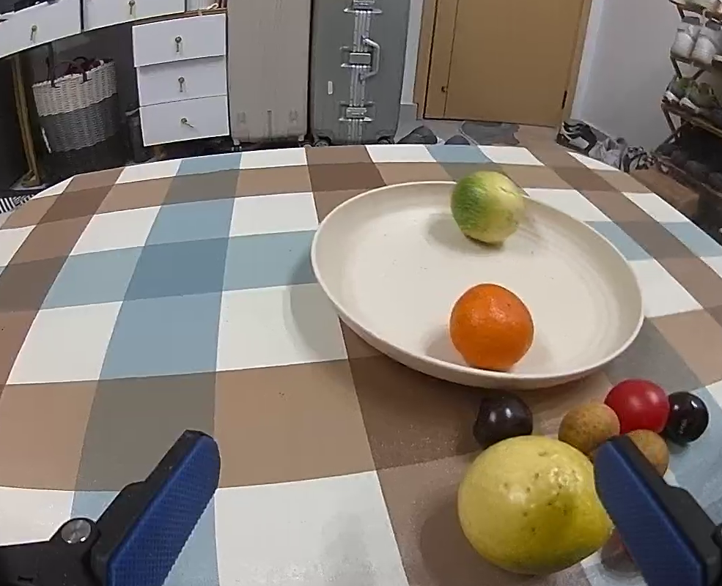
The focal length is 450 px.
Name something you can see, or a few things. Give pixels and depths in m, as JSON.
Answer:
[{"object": "large yellow fruit", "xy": [529, 516], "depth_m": 0.113}, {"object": "orange", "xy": [490, 325], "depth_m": 0.194}, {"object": "green-yellow fruit", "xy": [484, 206], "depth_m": 0.285}, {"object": "red fruit", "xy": [638, 406], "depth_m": 0.165}, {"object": "cream plate", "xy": [566, 278], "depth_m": 0.279}]

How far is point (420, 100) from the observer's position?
6.942 feet

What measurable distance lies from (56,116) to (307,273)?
164.1 centimetres

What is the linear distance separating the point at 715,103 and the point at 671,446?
1.68 m

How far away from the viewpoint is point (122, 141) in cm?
156.1

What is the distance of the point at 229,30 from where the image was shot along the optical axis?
1337mm

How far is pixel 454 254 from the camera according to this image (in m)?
0.29

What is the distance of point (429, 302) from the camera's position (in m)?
0.25

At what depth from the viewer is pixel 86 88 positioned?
1288mm

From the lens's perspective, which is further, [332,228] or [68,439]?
[332,228]

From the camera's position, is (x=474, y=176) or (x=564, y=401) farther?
(x=474, y=176)

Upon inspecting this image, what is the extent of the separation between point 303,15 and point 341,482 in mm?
1600

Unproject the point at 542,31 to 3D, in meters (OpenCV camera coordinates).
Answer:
(0.915, -1.391, 1.937)

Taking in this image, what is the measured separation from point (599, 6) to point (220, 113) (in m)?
2.03

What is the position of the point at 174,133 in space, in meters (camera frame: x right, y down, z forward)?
(-0.716, -0.600, 1.530)

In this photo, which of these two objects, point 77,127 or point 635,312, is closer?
point 635,312

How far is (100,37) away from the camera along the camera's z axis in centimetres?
150.9

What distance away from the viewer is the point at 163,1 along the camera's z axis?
1.21m
